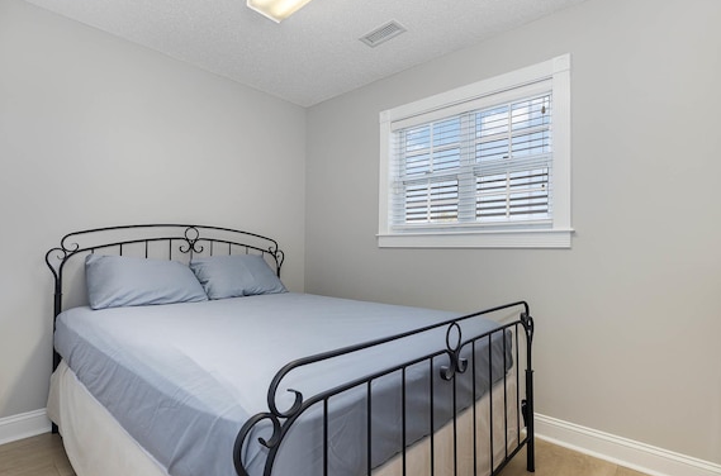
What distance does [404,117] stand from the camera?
9.64 feet

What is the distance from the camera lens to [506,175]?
2.45 meters

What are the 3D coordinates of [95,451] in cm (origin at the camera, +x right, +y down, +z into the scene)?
(-106, 85, 153)

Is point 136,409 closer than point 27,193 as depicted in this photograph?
Yes

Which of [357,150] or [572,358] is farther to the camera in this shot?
[357,150]

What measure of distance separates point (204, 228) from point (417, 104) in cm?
190

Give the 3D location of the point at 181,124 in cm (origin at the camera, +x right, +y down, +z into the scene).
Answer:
(-136, -86, 290)

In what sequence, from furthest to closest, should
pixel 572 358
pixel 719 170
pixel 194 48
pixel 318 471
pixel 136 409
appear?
1. pixel 194 48
2. pixel 572 358
3. pixel 719 170
4. pixel 136 409
5. pixel 318 471

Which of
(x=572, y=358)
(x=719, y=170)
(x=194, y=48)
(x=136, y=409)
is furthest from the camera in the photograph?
(x=194, y=48)

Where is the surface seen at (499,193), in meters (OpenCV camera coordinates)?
(0.91, -0.29, 2.47)

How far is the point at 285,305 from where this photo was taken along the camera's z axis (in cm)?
234

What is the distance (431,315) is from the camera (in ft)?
6.59

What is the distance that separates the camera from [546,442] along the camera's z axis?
7.00 ft

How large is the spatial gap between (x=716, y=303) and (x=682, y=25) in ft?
4.35

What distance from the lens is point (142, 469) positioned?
1.21 meters

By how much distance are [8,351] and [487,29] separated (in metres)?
3.42

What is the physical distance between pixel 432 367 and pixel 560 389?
50.6 inches

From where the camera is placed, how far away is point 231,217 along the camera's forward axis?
3.19 meters

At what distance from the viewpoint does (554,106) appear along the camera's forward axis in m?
2.19

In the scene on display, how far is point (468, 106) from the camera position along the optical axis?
2.59 metres

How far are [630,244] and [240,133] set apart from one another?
9.50 ft

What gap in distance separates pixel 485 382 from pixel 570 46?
1910mm

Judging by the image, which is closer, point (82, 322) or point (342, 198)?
point (82, 322)
